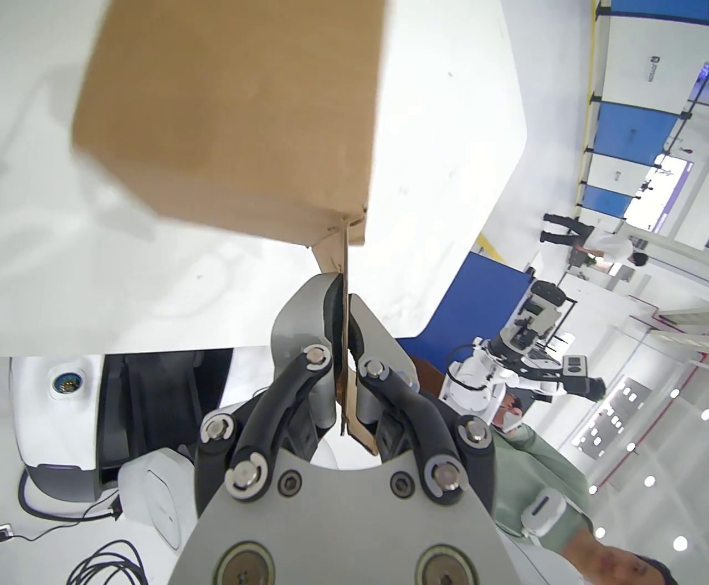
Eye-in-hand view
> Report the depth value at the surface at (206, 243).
0.250 meters, roughly.
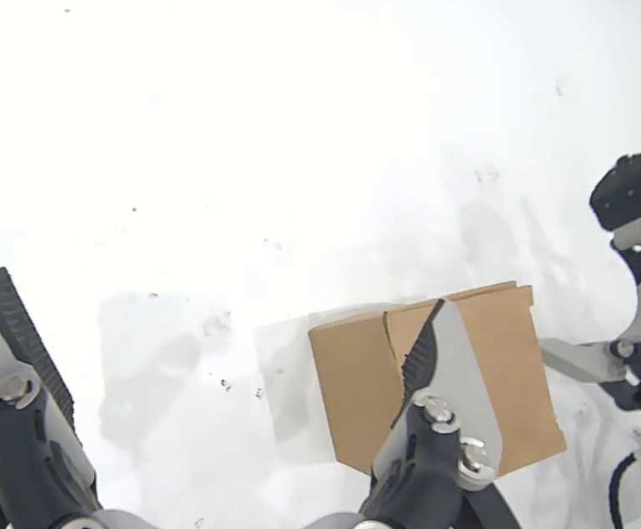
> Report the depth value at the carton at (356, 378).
0.207 meters, roughly.
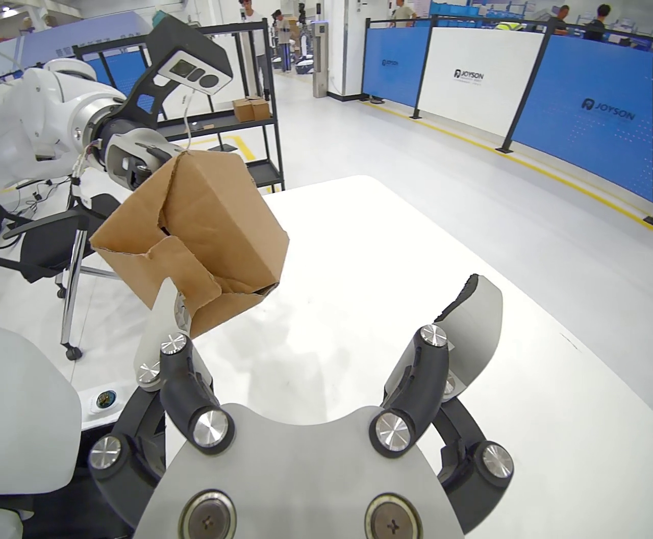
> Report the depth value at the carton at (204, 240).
0.146 meters, roughly.
